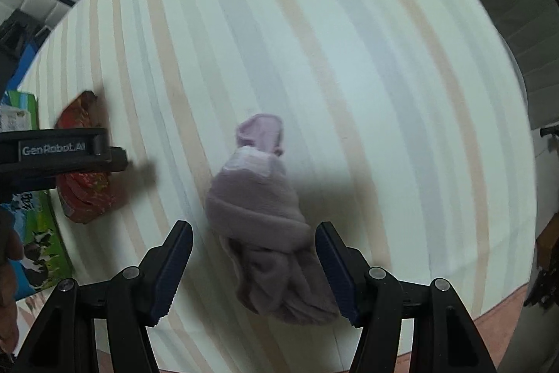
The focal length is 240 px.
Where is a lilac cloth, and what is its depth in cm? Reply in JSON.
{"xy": [255, 216], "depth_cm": 11.8}
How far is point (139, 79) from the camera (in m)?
0.16
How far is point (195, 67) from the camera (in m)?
0.15
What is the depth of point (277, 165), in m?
0.13
